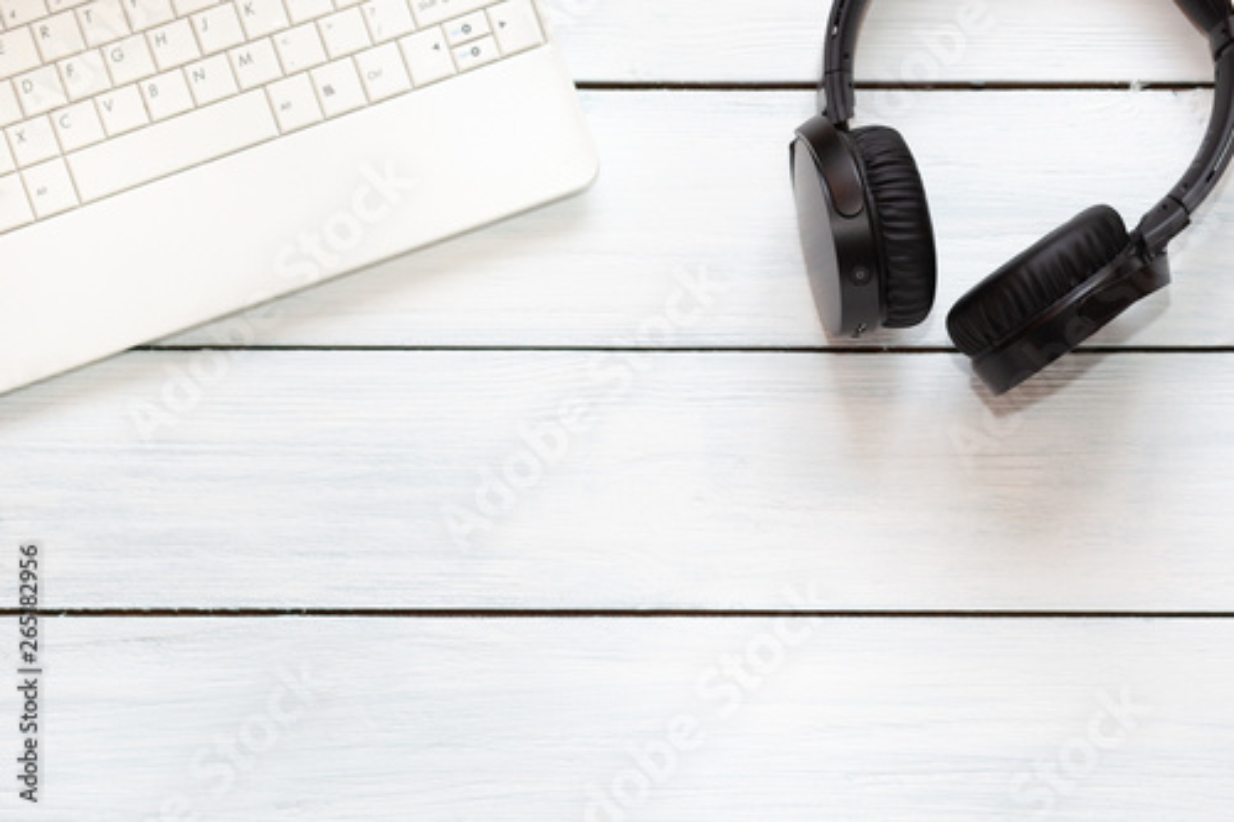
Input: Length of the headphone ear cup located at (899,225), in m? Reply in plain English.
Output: Looks like 0.071 metres.
